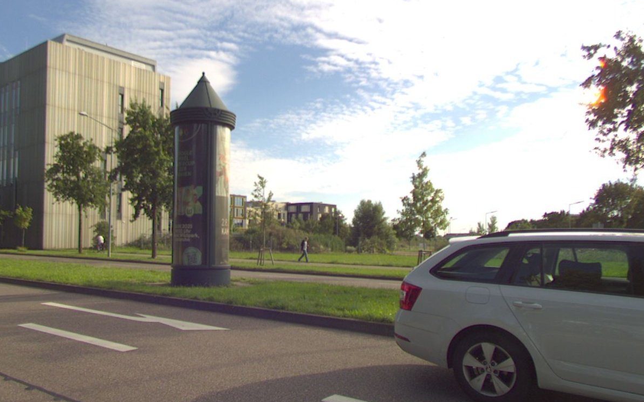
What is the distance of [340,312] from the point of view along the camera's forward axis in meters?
8.59

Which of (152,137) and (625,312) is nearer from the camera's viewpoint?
(625,312)

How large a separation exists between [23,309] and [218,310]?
398cm

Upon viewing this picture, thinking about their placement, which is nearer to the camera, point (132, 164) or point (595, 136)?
point (595, 136)

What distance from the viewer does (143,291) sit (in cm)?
1141

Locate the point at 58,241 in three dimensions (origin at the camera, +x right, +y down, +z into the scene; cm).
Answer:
(-3043, 443, 5913)

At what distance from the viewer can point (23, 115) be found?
204 feet

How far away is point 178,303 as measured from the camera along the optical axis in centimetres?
1041

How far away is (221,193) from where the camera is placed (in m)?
13.4

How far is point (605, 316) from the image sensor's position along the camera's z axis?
13.8 ft

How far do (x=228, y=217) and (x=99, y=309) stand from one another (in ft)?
14.3

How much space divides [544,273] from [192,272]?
9351 mm

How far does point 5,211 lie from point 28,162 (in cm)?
801

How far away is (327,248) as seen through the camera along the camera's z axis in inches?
2663

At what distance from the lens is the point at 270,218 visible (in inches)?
1159

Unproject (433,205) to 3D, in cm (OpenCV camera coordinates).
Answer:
(479, 22, 2444)

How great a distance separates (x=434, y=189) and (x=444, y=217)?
1.31m

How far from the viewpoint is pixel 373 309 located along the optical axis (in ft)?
29.8

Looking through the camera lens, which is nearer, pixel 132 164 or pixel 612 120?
pixel 612 120

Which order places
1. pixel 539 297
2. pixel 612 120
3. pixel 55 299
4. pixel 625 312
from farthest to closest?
pixel 612 120
pixel 55 299
pixel 539 297
pixel 625 312

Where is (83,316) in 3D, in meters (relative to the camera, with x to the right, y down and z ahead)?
(-4.27, 2.01, 9.16)

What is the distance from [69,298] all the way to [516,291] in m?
10.4

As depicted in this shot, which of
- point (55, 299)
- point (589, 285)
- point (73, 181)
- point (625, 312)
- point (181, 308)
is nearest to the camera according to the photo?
point (625, 312)
